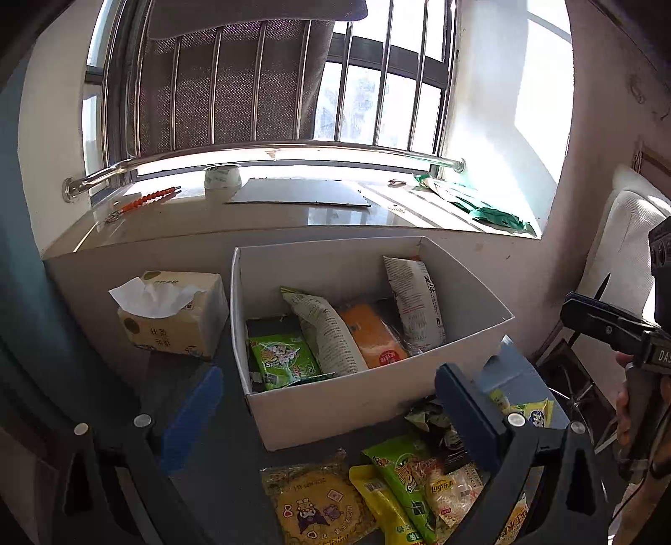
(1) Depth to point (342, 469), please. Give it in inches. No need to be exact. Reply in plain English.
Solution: Point (342, 469) sits 8 in from the camera.
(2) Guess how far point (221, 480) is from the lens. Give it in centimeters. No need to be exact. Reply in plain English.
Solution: The range from the camera to point (221, 480) is 18 cm.
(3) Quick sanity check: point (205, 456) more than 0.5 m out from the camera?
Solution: no
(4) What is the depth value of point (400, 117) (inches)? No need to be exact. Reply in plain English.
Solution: Relative to the camera, point (400, 117) sits at a depth of 27 in.
